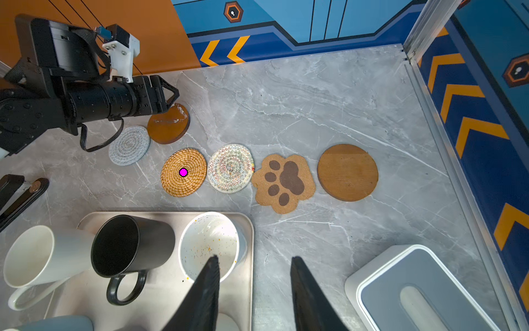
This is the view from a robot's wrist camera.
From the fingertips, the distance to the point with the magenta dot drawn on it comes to 0.363 metres.
